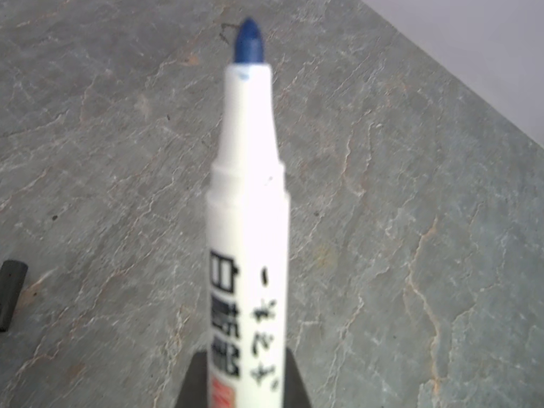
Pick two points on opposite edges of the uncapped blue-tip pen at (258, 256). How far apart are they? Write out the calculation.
Real span ≈ 1.2 cm
Edge pixels: (209, 256), (288, 256)
Span in pixels = 288 - 209 = 79 px
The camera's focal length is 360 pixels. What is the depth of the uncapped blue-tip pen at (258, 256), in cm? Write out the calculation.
Depth = focal length · real span / span in pixels = 360 · 1.2 / 79 = 5.5 cm
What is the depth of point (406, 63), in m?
0.458
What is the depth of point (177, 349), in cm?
21.4
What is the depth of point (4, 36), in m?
0.307
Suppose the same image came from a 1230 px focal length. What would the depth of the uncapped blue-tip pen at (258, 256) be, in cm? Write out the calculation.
Depth = focal length · real span / span in pixels = 1230 · 1.2 / 79 = 18.7 cm
